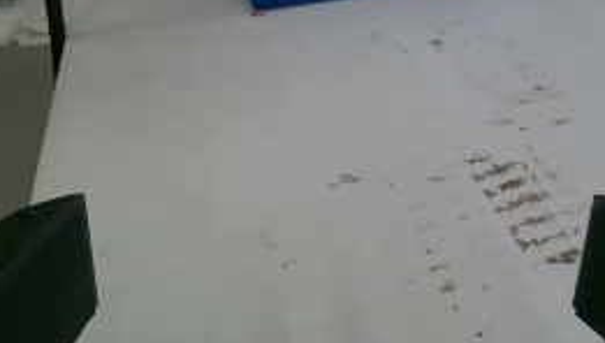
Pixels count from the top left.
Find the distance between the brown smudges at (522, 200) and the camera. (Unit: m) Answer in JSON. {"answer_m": 0.242}
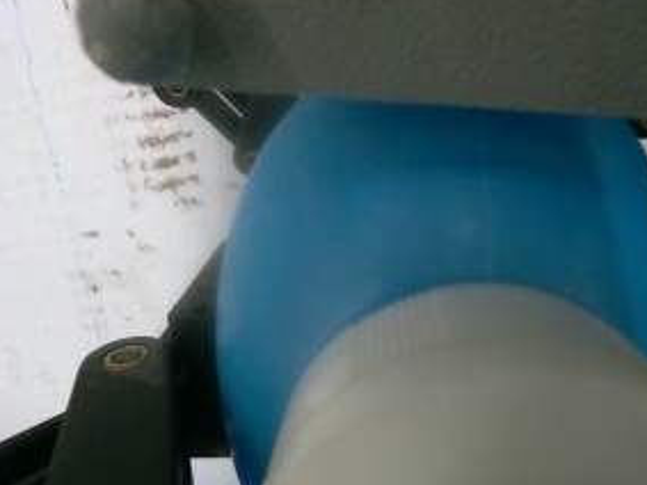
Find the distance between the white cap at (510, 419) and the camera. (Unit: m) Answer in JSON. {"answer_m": 0.049}
